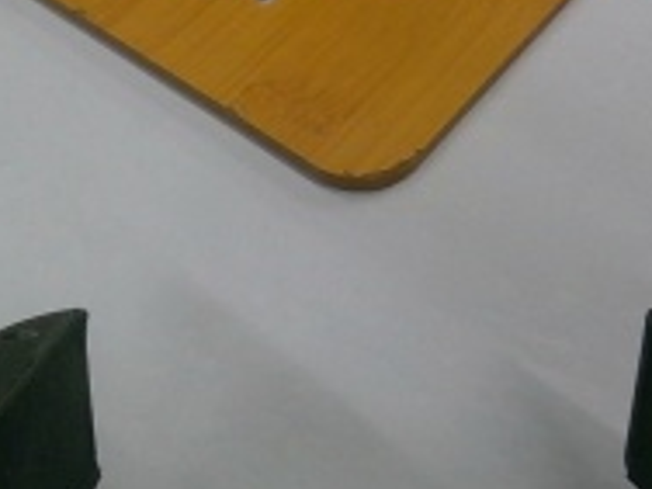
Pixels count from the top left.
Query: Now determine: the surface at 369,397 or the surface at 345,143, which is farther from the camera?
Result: the surface at 345,143
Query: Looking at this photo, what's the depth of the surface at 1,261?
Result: 13.6cm
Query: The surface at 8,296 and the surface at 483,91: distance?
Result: 9.6cm
